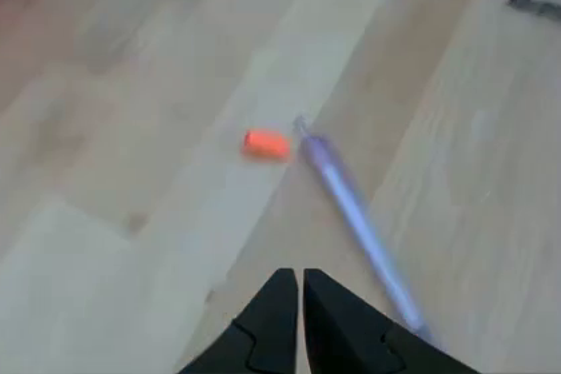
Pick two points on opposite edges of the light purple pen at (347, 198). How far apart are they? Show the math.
Real size ≈ 13.4 cm
Opposite edges: (298, 117), (433, 342)
Size in the image = sqrt((433 - 298)^2 + (342 - 117)^2) = 262 px
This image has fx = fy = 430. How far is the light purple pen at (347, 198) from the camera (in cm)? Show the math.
Distance from the camera = focal length * real size / size in the image = 430 * 13.4 / 262 = 22.0 cm
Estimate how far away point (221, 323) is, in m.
0.201
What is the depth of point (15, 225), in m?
0.202
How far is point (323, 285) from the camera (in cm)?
9.4
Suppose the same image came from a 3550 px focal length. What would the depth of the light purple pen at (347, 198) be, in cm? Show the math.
Distance from the camera = focal length * real size / size in the image = 3550 * 13.4 / 262 = 181.6 cm
